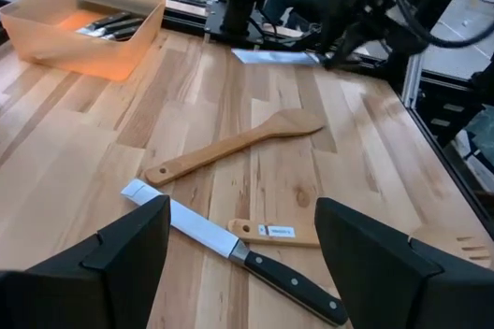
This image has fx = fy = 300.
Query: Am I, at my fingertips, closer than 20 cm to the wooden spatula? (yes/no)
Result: No.
